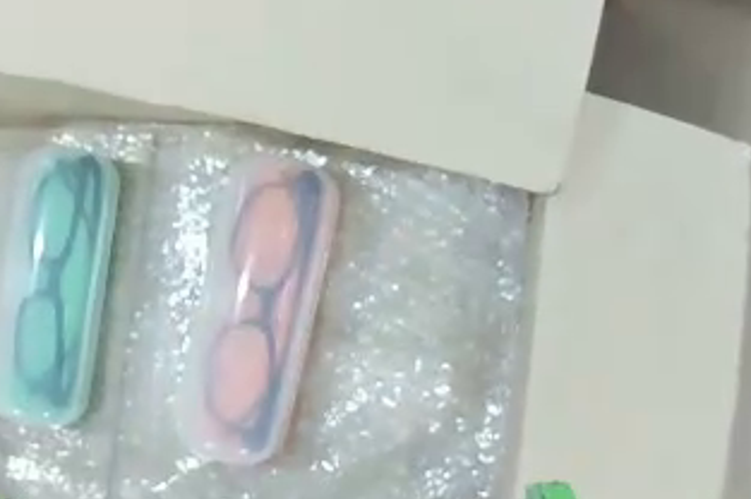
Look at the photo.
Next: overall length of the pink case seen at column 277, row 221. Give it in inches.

approximately 7 inches

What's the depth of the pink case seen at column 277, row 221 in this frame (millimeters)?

approximately 478 millimeters

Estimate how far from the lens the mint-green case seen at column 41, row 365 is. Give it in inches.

approximately 19 inches

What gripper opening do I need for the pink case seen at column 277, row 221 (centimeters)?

approximately 6 centimeters

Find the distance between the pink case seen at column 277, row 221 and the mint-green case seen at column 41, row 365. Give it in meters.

approximately 0.16 meters

